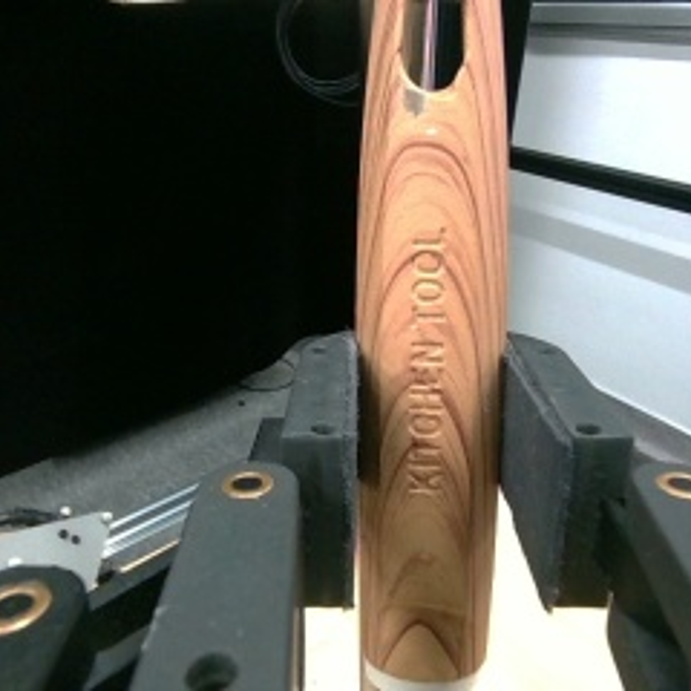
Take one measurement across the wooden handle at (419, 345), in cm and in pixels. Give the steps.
Physical size ≈ 2.2 cm
Opposite edges: (361, 345), (502, 345)
Size in the image = 502 - 361 = 141 px
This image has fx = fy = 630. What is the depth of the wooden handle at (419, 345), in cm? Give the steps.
Depth = focal length × physical size / size in the image = 630 × 2.2 / 141 = 9.8 cm
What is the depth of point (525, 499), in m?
0.09
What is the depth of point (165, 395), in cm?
152.9
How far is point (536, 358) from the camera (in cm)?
9.4
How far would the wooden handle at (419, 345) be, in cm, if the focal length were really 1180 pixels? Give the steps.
Depth = focal length × physical size / size in the image = 1180 × 2.2 / 141 = 18.4 cm
